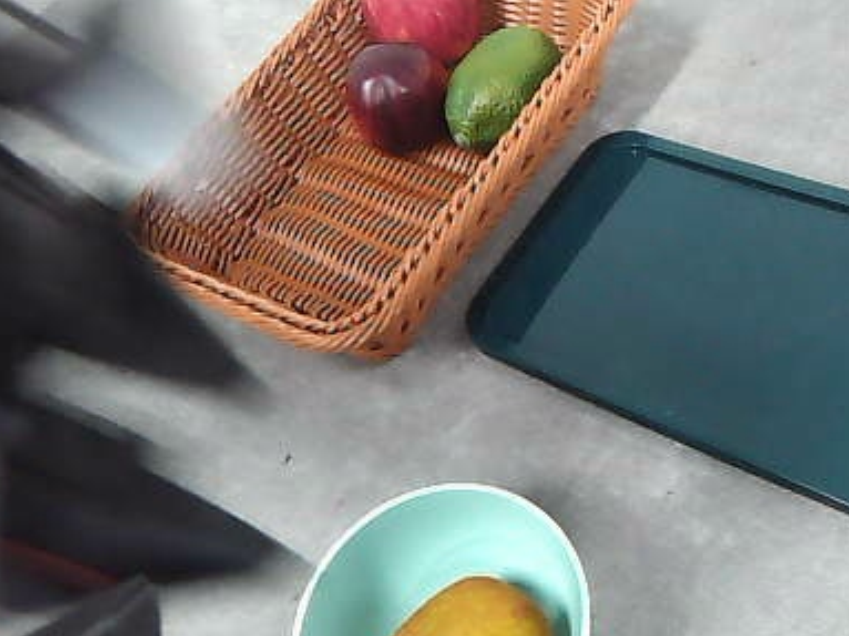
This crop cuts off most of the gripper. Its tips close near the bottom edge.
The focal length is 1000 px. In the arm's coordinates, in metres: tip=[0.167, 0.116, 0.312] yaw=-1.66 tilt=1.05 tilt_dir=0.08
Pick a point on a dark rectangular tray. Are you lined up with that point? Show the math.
Dark rectangular tray: pixel (785, 329)
Going straight down, the gripper lands: below the picture
Offset right in the picture ≈ 0.049 m
Offset up in the picture ≈ 0.254 m
Picture right, in the arm's axes = (cos(yaw), sin(yaw)) = (cos(-1.66), sin(-1.66)) = (-0.089, -0.996)
Picture up, in the arm's axes = (-sin(yaw), cos(yaw)) = (0.996, -0.089)
Move = offset right × picture right + offset up × picture up = 0.049 × (-0.089, -0.996) + 0.254 × (0.996, -0.089) = (0.249, -0.071) m
Goal = tip + move = (0.167, 0.116) + (0.249, -0.071) = (0.416, 0.045) m
Distance to move = √(0.249² + (-0.071)²) = 0.259 m
Lined up (within 0.02 m)? 0.259 ≥ 0.02, so no
